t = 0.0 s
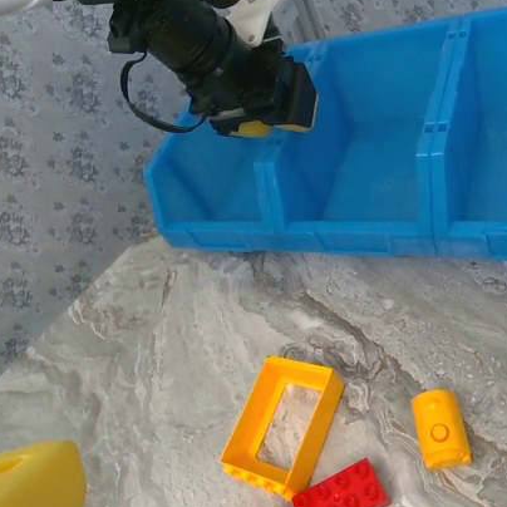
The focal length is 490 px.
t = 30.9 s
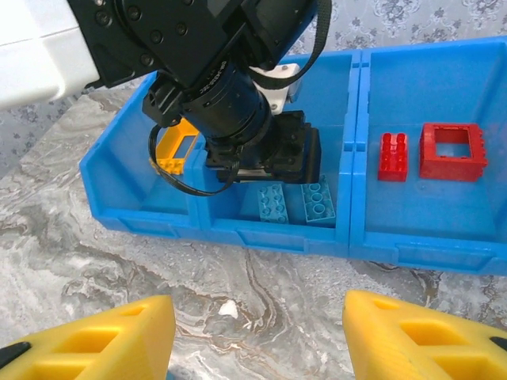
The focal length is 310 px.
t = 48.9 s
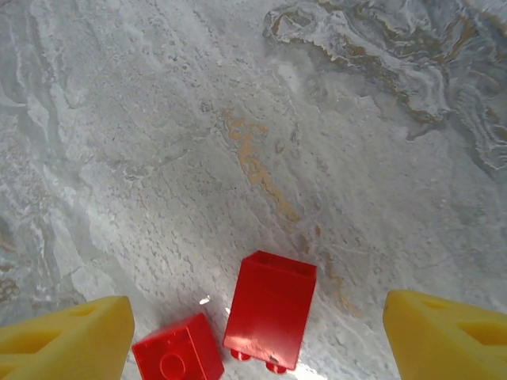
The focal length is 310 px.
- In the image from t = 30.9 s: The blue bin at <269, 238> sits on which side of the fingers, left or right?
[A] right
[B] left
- A
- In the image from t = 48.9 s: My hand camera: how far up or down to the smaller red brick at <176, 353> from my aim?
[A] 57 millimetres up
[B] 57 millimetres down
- B
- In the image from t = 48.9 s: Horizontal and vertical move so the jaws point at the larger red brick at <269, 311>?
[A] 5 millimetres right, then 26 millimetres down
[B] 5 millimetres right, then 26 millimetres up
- A
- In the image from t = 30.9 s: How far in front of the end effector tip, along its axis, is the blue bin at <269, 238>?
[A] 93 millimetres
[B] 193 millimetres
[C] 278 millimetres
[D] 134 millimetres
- B
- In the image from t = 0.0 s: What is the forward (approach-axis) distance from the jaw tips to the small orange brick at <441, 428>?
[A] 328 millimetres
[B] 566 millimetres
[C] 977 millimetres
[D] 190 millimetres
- D
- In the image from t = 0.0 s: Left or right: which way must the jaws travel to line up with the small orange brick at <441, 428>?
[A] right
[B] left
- A
